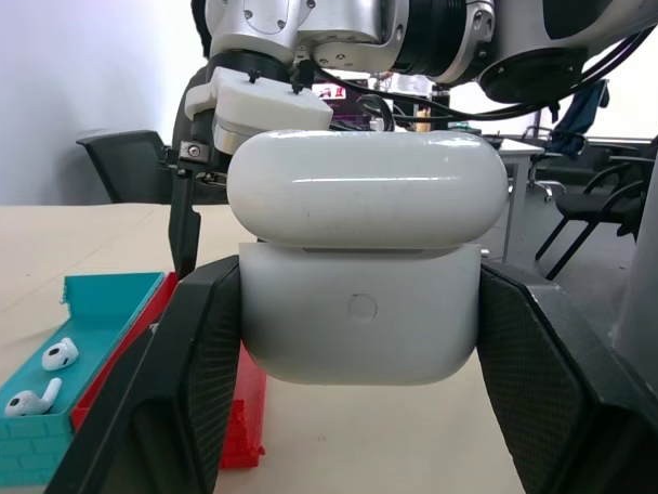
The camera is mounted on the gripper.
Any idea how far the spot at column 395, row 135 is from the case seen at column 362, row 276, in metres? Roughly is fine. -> 0.03 metres
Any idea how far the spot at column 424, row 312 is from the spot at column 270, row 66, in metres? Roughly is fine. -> 0.18 metres
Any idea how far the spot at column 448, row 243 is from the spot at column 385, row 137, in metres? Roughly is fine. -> 0.02 metres
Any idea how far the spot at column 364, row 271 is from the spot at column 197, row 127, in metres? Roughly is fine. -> 0.18 metres
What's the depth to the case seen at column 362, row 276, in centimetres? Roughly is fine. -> 8 centimetres
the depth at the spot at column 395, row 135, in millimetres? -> 81 millimetres
